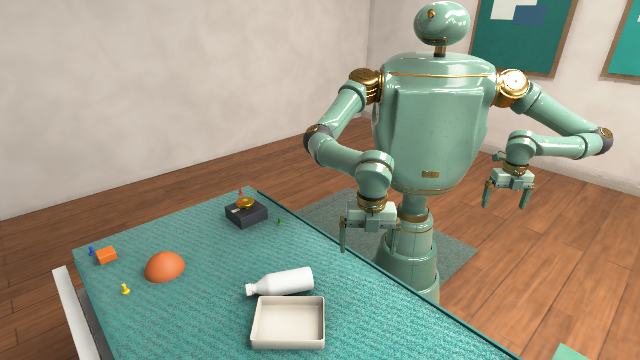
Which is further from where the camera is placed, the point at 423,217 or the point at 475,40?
the point at 475,40

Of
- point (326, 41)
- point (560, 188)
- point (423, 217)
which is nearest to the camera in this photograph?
point (423, 217)

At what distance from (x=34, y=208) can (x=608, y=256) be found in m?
4.605

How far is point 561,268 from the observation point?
235.3cm

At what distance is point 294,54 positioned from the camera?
13.936 feet

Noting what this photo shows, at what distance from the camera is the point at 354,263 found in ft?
3.640

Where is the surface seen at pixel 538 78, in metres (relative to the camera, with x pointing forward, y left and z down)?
(3.601, -2.310, -1.073)

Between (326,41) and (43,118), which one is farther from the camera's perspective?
(326,41)

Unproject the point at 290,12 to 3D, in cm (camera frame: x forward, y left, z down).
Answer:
(400.6, 34.7, -197.1)

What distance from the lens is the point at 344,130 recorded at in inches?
193.62

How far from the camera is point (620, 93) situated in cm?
315.8

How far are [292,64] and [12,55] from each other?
266.3 cm

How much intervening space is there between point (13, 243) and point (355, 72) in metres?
2.931

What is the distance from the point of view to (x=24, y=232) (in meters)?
2.682

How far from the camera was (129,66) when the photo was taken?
3075 millimetres

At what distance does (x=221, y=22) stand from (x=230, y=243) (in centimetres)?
303.0

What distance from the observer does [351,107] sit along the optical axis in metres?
1.054

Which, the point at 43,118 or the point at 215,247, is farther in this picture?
the point at 43,118

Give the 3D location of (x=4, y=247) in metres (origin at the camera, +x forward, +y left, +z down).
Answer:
(2.516, 2.331, 0.499)

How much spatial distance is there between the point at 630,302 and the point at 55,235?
4.013m

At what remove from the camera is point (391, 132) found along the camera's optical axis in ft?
3.824

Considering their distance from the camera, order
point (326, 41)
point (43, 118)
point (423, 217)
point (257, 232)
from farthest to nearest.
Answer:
point (326, 41) → point (43, 118) → point (423, 217) → point (257, 232)

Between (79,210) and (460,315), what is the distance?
3125 millimetres
